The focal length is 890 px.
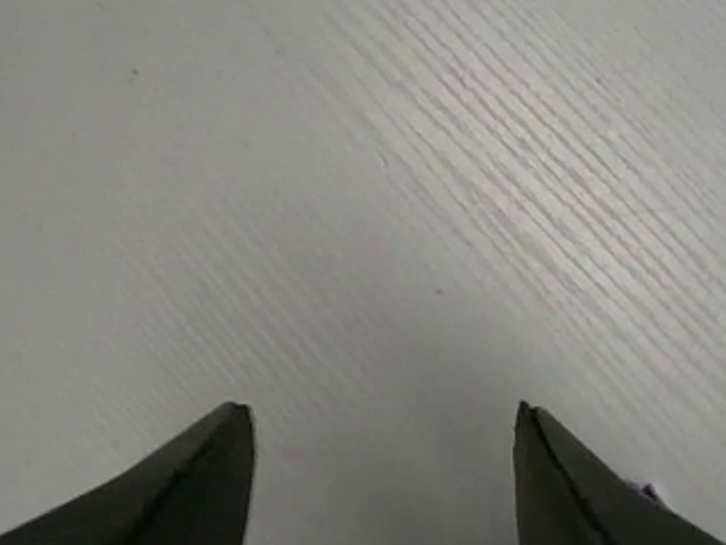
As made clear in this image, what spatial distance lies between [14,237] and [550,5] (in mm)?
182

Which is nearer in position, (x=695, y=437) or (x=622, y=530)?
(x=622, y=530)

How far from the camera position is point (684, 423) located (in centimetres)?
25.4

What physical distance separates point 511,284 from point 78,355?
0.14 m

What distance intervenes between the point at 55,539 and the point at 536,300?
0.635 feet

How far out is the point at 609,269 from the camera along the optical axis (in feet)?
0.85

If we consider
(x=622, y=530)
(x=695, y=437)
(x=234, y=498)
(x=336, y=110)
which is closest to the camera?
(x=622, y=530)

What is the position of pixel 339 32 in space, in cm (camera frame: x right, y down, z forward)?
(-0.7, -7.2, 27.6)

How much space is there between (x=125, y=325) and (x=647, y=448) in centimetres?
16.5

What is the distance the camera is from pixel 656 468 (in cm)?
25.5

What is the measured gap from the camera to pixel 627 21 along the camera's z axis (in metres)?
0.26

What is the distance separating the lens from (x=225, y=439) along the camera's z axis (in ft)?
0.42

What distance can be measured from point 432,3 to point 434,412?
12.3 cm

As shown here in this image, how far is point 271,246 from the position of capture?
0.911ft

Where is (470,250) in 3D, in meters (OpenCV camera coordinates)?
(0.033, -0.006, 0.267)

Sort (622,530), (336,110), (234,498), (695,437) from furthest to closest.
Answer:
(336,110)
(695,437)
(234,498)
(622,530)

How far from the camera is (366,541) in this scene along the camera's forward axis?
0.27 metres

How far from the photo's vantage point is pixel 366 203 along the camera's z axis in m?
0.27

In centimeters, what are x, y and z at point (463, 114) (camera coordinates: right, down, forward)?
(3.1, -4.7, 26.9)

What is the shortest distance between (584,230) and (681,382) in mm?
53

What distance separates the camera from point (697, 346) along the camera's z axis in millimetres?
254

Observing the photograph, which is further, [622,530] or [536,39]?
[536,39]
